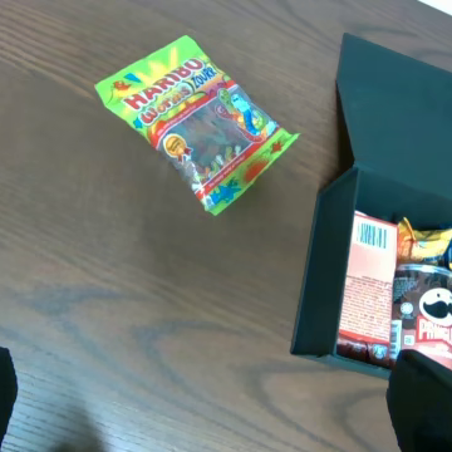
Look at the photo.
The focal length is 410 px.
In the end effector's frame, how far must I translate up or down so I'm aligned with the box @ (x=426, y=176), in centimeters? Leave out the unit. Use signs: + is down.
6.2
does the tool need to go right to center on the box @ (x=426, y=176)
Yes.
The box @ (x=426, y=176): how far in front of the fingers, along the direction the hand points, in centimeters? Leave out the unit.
32.0
